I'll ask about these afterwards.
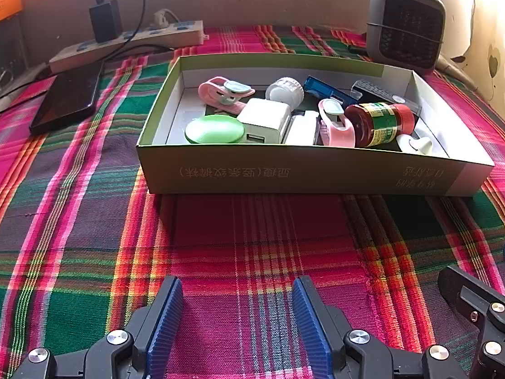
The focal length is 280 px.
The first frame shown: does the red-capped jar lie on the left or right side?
right

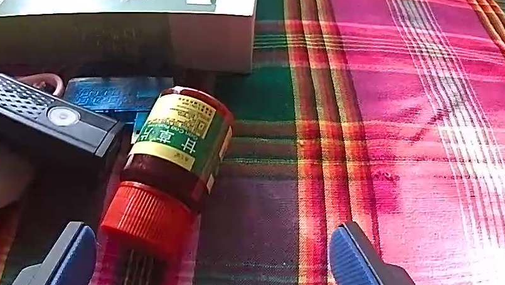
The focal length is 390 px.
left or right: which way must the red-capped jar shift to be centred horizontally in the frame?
right

